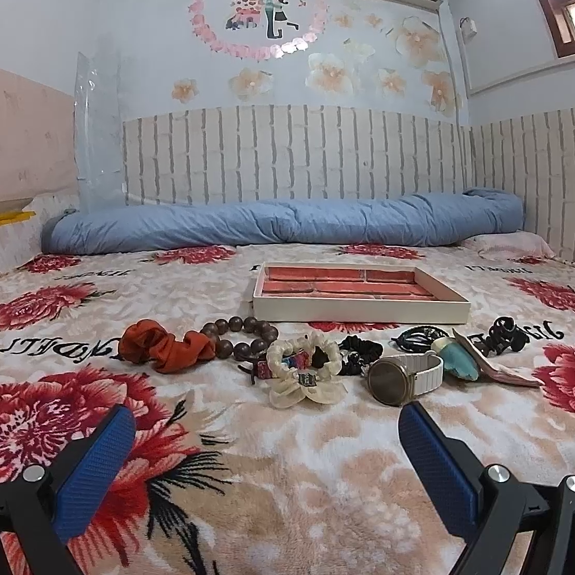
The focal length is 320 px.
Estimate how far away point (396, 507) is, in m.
0.145
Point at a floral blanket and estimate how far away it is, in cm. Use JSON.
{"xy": [249, 528], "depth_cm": 14.2}
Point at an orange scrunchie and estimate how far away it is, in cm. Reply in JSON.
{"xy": [145, 340], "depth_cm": 29.6}
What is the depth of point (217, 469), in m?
0.187
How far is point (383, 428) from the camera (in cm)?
21.6
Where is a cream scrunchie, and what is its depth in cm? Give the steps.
Position in the image: (286, 389)
Opposite edges: (271, 372), (341, 366)
Size in pixels = sqrt((341 - 271)^2 + (372 - 366)^2) = 70 px
Actual size: about 6.0 cm
Depth = focal length * actual size / size in pixels = 320 * 6.0 / 70 = 27.4 cm
